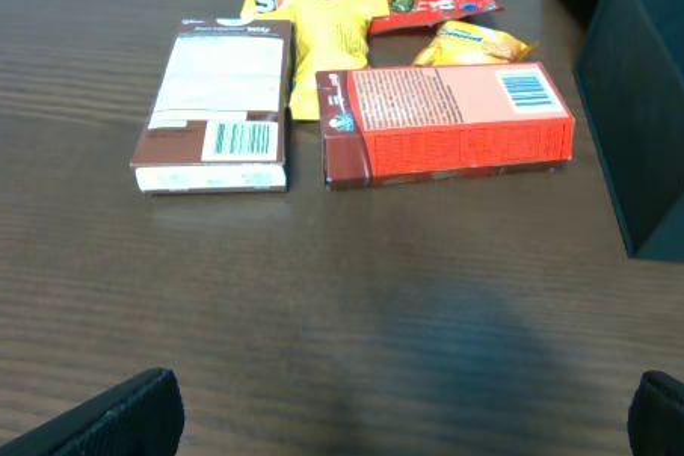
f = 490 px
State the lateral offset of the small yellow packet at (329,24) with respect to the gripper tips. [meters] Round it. 0.05 meters to the left
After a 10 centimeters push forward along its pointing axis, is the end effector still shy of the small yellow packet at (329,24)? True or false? true
